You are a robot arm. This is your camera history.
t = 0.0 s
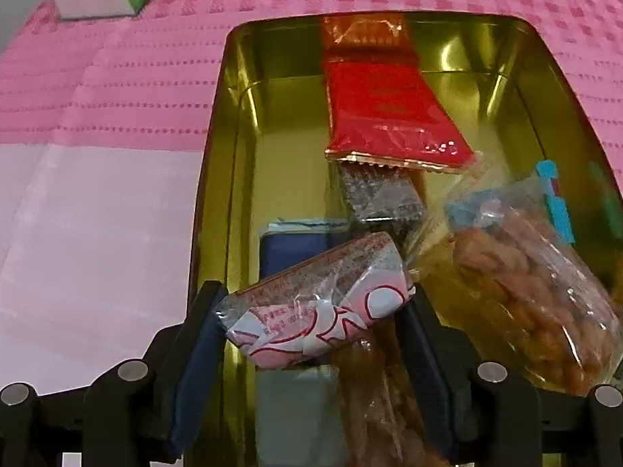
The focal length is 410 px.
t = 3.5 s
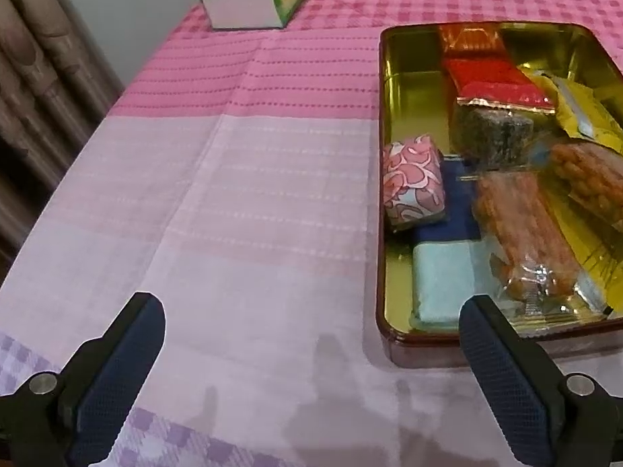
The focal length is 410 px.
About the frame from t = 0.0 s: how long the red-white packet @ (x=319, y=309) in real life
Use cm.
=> That's around 4.7 centimeters.
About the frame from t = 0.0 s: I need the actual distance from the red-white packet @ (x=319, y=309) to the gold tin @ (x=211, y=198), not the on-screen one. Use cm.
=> I get 7.8 centimeters.
